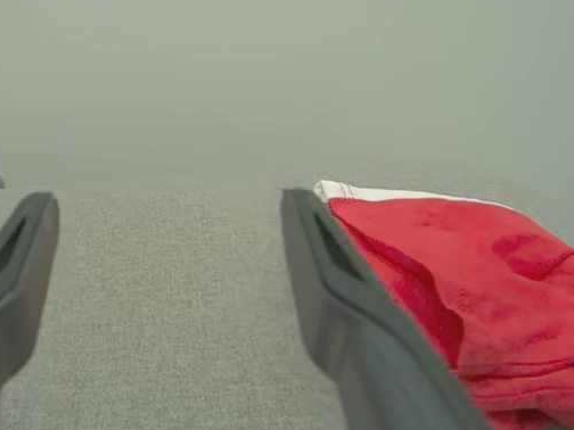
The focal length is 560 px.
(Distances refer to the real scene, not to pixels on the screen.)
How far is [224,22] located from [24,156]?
338 mm

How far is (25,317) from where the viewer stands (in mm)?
80

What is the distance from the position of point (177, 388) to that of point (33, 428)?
2.76 inches

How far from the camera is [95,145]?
2.482 ft

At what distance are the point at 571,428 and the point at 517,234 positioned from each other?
10.7 centimetres

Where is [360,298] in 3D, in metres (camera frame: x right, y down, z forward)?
(0.010, 0.012, 0.089)

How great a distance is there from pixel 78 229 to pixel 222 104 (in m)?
0.413

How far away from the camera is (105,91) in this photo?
0.719 m

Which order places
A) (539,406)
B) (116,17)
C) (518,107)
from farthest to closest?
1. (518,107)
2. (116,17)
3. (539,406)

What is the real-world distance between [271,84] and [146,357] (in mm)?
540

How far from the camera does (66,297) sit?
0.325 metres

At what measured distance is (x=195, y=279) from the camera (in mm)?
350

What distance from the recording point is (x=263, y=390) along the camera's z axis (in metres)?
0.286

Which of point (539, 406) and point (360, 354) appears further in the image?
point (539, 406)

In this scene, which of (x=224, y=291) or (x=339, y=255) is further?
(x=224, y=291)

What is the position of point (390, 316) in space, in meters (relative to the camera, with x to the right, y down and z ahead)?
(0.014, 0.014, 0.086)

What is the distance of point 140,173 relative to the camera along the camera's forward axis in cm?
79.1

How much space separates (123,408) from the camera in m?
0.265

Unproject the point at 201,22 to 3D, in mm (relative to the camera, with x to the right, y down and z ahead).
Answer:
(-106, -247, 702)

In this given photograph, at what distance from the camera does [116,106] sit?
0.733m

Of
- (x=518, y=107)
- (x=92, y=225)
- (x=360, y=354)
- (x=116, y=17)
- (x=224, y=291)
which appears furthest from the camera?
(x=518, y=107)

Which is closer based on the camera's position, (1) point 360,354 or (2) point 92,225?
(1) point 360,354
